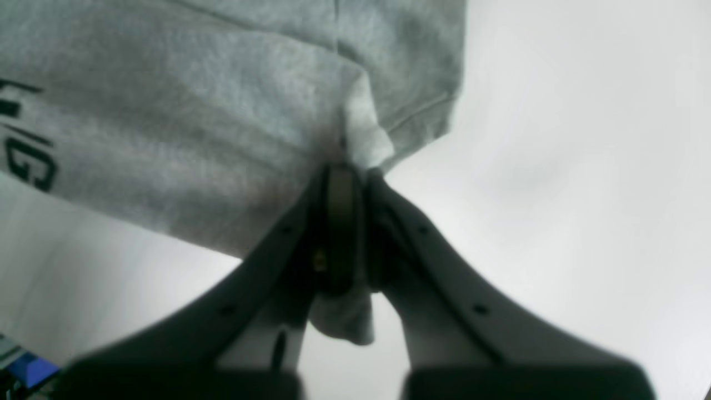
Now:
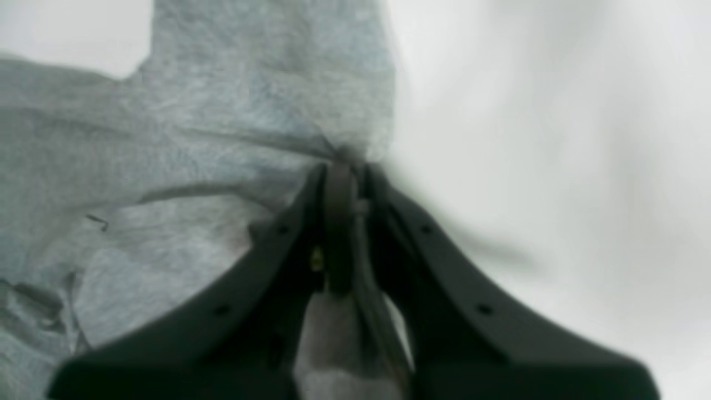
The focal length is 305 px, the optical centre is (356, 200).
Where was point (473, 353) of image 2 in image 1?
on the gripper
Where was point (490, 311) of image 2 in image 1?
on the gripper
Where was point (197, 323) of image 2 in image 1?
on the gripper
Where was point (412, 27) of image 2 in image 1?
out of view
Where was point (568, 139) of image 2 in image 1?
out of view
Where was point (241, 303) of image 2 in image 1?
on the gripper
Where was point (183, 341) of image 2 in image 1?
on the gripper
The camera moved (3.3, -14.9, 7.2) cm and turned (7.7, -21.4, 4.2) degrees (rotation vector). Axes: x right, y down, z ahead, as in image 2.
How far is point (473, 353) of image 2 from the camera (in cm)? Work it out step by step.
In image 1: it moves with the camera, so can't triangulate
Estimated depth ≈ 5.5 cm
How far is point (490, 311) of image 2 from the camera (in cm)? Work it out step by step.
In image 1: it moves with the camera, so can't triangulate
Estimated depth ≈ 5.8 cm
